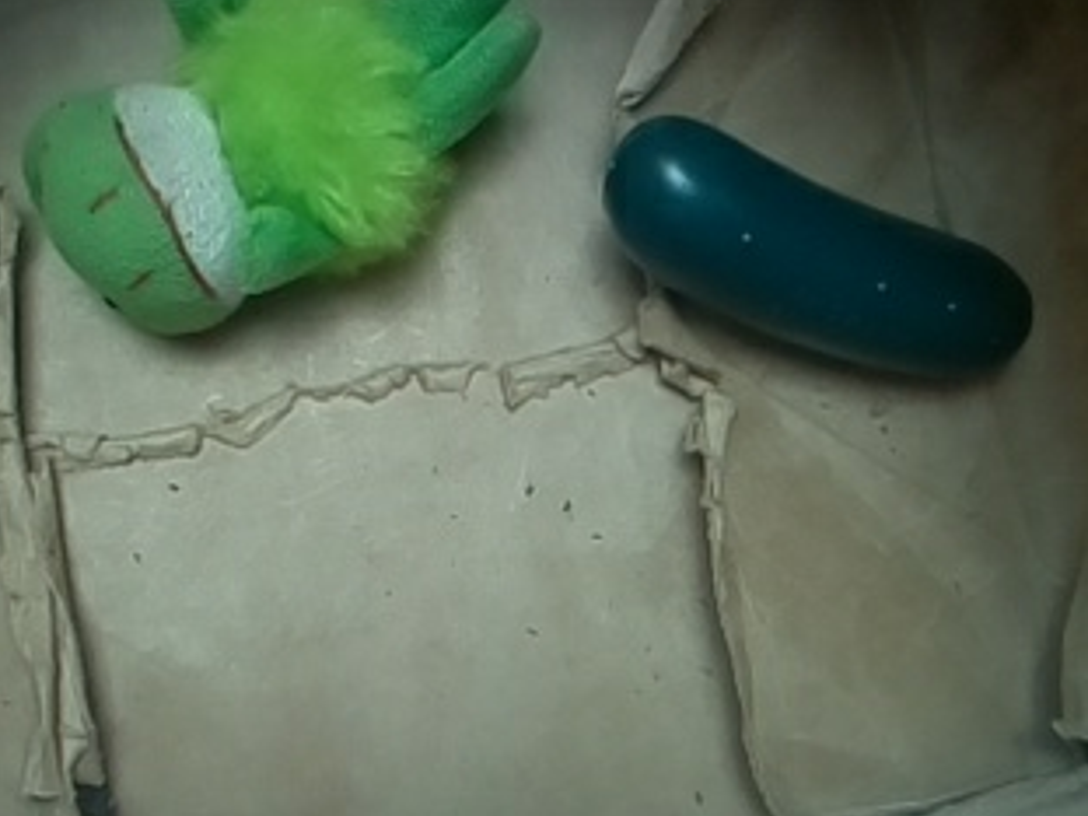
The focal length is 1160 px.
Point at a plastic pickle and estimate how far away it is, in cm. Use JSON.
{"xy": [813, 246], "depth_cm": 16.4}
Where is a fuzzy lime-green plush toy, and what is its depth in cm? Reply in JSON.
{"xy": [267, 138], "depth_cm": 15.5}
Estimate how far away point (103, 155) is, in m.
0.154
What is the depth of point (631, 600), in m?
0.189
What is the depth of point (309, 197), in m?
0.157
